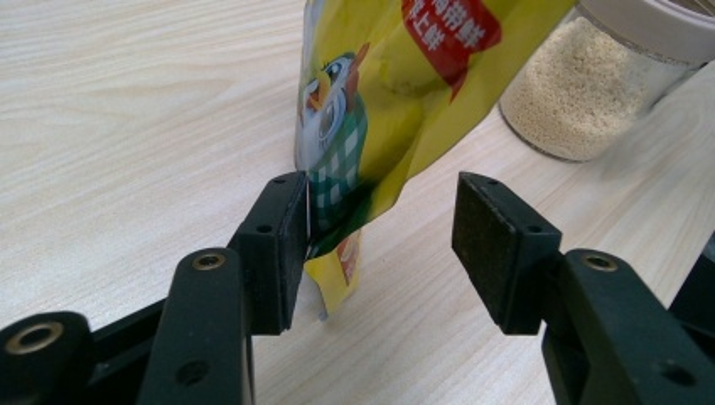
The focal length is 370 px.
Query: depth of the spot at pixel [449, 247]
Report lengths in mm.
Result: around 179 mm
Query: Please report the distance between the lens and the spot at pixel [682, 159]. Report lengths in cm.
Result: around 26.8 cm
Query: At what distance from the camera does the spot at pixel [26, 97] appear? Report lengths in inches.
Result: around 6.8 in
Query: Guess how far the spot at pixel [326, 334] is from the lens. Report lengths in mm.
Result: around 143 mm
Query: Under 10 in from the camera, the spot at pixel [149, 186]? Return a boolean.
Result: true
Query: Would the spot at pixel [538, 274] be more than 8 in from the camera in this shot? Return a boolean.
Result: false
